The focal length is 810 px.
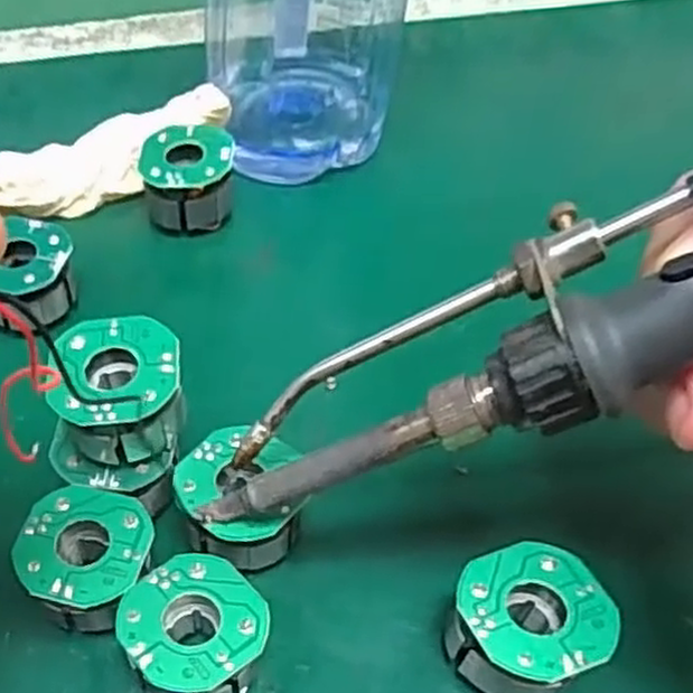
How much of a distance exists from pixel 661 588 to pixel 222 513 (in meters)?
0.103

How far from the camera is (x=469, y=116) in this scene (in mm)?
331

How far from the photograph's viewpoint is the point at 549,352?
0.149m

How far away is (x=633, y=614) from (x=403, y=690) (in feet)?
0.186

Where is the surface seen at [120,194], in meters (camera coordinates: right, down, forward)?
(-0.079, -0.051, 0.287)

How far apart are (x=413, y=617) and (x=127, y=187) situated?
178 mm

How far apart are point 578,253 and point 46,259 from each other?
0.490ft

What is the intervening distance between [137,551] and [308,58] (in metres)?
0.218

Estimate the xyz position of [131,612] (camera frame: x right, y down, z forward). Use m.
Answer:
(-0.045, 0.056, 0.160)

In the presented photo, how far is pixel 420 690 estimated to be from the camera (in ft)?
0.577

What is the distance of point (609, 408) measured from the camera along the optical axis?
0.483 ft

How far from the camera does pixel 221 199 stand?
11.01 inches

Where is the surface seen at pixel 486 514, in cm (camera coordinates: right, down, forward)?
(3.4, 4.3, 21.1)

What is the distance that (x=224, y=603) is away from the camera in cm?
16.4

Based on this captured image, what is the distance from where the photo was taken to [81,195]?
282 mm

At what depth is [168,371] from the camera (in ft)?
0.596

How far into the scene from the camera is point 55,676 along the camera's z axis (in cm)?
16.8
